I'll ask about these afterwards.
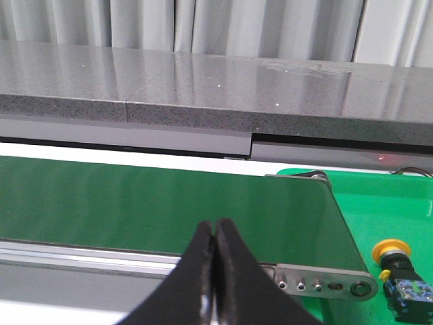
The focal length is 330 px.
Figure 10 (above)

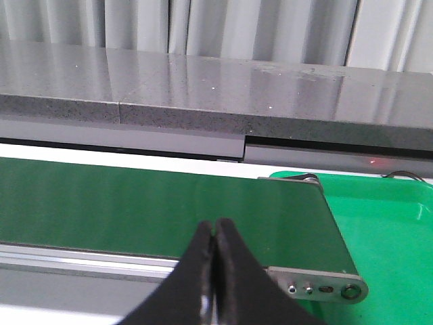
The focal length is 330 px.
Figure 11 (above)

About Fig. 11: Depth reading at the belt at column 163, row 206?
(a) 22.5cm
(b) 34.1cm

(b) 34.1cm

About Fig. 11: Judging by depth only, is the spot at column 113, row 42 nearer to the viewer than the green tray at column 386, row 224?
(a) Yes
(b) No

(b) No

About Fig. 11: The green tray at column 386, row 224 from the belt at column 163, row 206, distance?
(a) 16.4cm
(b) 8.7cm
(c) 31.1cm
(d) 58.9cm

(c) 31.1cm

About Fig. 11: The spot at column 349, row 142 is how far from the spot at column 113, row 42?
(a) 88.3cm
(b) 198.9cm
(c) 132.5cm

(a) 88.3cm

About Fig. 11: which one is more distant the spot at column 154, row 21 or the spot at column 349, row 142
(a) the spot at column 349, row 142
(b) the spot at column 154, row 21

(b) the spot at column 154, row 21

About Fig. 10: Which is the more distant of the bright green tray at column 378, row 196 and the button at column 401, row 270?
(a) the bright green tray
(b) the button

(a) the bright green tray

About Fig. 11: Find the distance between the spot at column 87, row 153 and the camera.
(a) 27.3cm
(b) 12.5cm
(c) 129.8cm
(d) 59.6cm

(d) 59.6cm

